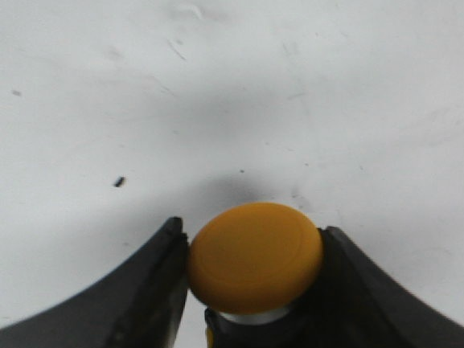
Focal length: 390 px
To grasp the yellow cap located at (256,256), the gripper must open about 4cm.
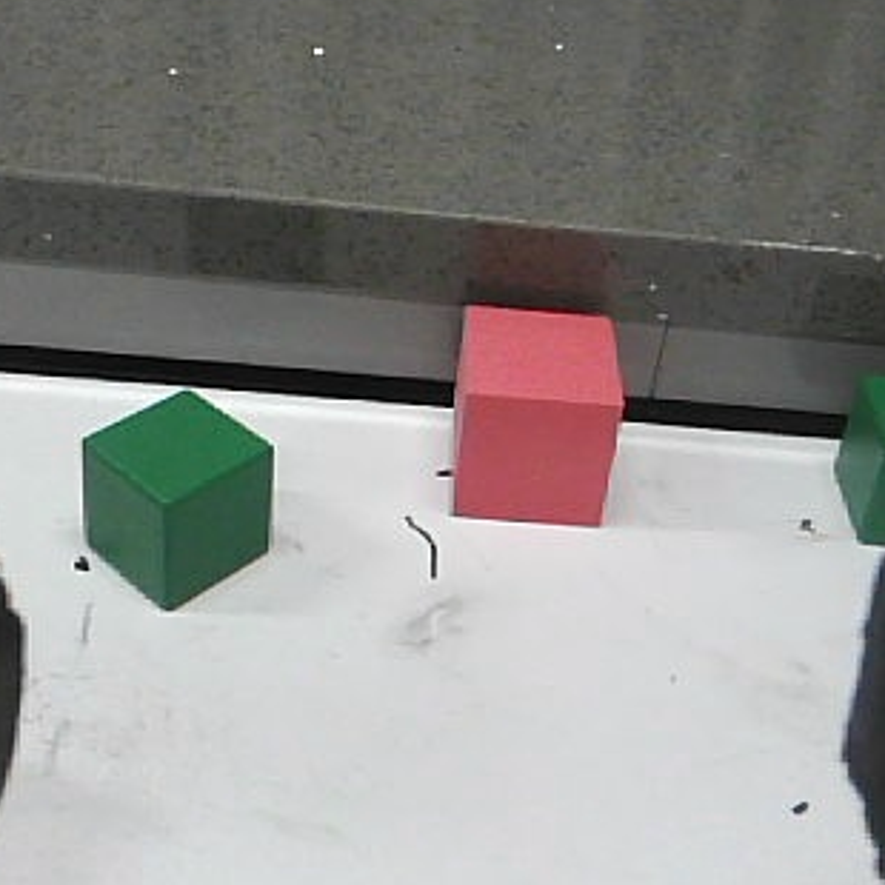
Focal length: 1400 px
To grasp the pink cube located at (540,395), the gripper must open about 6cm.
